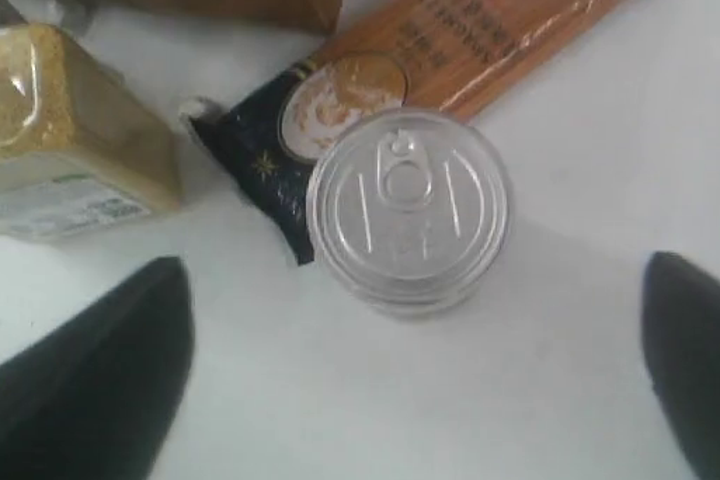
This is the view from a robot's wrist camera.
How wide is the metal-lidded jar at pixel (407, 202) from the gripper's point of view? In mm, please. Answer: 73 millimetres
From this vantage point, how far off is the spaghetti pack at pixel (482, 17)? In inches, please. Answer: 15.6 inches
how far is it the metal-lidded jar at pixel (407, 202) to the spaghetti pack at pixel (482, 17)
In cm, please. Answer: 17.4 centimetres
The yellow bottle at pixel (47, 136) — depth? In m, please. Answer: 0.250 metres
